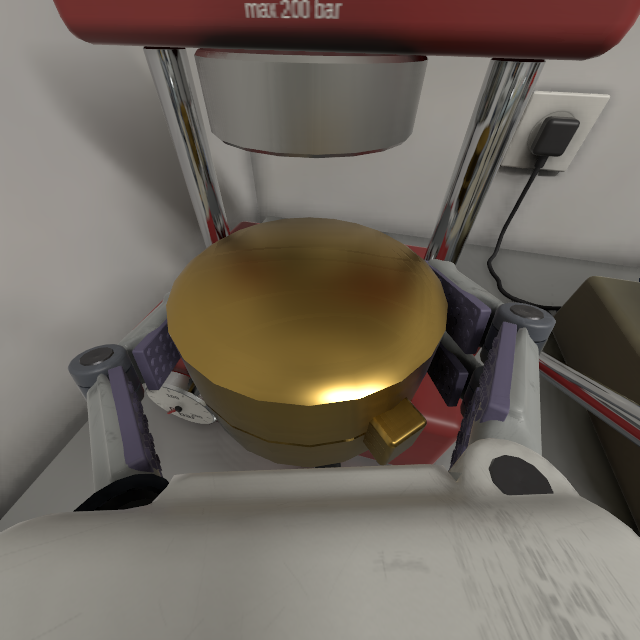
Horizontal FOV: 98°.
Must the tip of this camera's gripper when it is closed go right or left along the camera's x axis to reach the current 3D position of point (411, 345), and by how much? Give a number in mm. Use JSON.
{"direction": "right", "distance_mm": 32}

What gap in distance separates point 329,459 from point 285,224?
0.10 meters

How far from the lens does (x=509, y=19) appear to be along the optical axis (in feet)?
0.34

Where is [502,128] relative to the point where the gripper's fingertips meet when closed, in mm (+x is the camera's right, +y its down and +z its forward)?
(107, -102, 23)

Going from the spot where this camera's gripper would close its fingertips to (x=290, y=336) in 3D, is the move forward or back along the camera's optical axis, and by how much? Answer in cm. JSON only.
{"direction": "back", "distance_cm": 4.8}

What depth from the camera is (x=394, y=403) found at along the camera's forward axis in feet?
0.28

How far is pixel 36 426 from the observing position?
235 mm

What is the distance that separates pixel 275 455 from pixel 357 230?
101 millimetres

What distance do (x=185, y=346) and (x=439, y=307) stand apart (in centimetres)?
8.4

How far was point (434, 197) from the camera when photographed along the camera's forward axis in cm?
45.5

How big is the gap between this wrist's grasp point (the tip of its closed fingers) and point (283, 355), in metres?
0.06

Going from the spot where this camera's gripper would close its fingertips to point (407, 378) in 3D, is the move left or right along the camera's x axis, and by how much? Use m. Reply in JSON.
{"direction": "right", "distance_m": 0.030}

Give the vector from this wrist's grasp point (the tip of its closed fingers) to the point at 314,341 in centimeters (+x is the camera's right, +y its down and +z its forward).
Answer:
(0.3, 1.1, -4.9)

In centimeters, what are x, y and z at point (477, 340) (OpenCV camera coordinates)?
(5.3, 0.7, 9.2)

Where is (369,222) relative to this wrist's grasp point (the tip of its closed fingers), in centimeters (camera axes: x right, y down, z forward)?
(9.8, -17.8, 38.3)

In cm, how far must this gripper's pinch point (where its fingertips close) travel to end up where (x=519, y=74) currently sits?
15.8

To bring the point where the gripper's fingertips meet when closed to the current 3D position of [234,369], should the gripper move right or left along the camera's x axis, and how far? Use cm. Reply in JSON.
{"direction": "left", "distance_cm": 1.8}

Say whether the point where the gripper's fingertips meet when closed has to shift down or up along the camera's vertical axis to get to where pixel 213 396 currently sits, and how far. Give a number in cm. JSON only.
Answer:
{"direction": "down", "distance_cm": 2.8}

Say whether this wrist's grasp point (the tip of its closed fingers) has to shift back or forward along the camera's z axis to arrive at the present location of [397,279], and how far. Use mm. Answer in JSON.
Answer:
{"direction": "back", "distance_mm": 28}

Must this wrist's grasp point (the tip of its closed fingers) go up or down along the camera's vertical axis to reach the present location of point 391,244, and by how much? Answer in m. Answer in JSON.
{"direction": "up", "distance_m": 0.029}
